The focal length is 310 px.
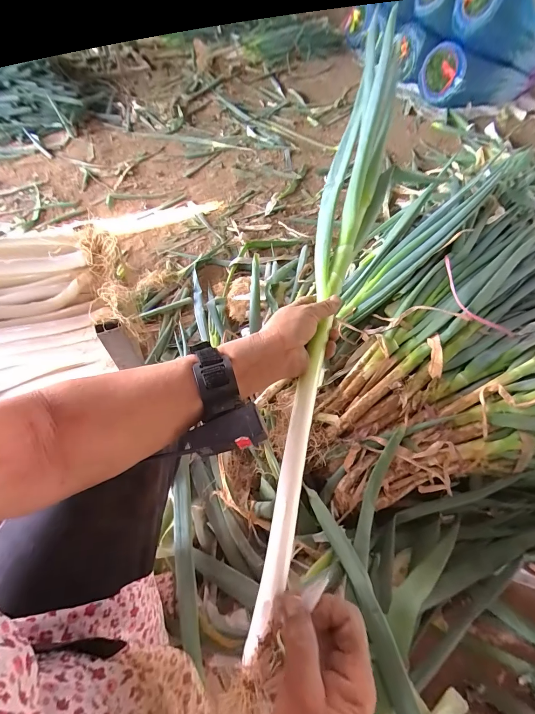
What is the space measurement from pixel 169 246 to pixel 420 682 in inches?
50.53

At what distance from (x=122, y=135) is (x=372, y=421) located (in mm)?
1866

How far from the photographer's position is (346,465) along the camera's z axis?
616mm

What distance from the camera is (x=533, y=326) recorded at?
0.78 metres

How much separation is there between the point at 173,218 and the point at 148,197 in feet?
0.56

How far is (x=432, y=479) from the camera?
639 millimetres

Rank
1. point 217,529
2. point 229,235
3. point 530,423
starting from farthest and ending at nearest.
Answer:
point 229,235, point 530,423, point 217,529

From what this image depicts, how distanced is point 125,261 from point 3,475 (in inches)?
39.26

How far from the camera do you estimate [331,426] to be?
64.5cm

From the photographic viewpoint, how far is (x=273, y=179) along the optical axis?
148.8 centimetres

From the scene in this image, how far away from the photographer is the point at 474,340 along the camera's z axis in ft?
2.48

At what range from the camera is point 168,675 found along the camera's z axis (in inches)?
12.62

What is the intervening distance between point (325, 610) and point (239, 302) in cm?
82.6

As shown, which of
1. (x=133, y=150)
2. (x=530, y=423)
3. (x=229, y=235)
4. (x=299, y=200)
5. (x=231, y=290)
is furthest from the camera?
(x=133, y=150)

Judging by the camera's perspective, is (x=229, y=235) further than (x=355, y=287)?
Yes

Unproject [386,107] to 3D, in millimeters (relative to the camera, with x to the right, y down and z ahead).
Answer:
(197, -412, 511)

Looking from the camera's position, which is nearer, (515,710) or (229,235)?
(515,710)

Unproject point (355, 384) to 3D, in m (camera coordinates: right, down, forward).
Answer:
(0.196, 0.060, 0.701)

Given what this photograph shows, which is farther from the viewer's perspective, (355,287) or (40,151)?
(40,151)

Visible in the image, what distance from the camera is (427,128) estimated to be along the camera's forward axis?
78.22 inches

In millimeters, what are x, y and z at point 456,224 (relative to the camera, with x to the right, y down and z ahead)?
(490, -344, 808)

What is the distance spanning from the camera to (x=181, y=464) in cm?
63.3

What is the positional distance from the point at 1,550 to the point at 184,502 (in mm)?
325
